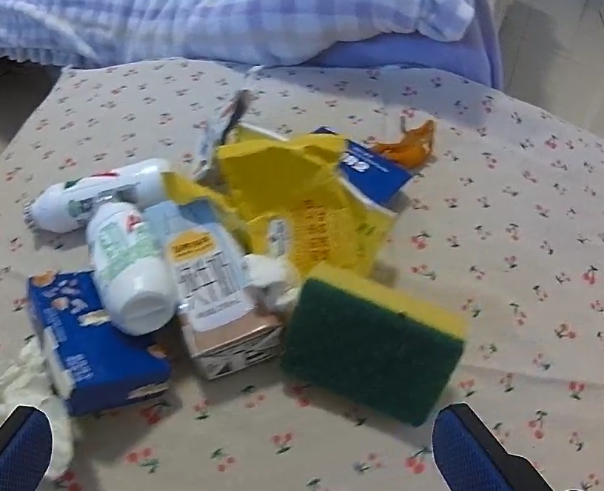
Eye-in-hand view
What is the true 3D distance from the beige cherry-printed tablecloth at 537,352 to point 576,124?
[1] 2250 mm
[2] 1112 mm
[3] 550 mm
[4] 272 mm
[2] 1112 mm
Please estimate how far the green-and-yellow sponge at 371,344 lies from point 311,481.
[1] 20 mm
[2] 40 mm
[3] 79 mm
[3] 79 mm
Ranking the beige cherry-printed tablecloth at 537,352 and the green-and-yellow sponge at 371,344 by distance from the camera, which comes out farther?
[1] the green-and-yellow sponge
[2] the beige cherry-printed tablecloth
[2] the beige cherry-printed tablecloth
what is distance of point 76,126 to the camera
[1] 825 mm
[2] 1673 mm
[3] 407 mm
[3] 407 mm
Depth estimate for point 585,78, please.
[1] 5352 mm
[2] 639 mm
[3] 1298 mm
[4] 2635 mm
[3] 1298 mm
Report the depth value at point 311,427.
[1] 234 mm
[2] 376 mm
[1] 234 mm
How far does point 542,406 sit from point 311,427?
[1] 149 mm
[2] 211 mm
[1] 149 mm
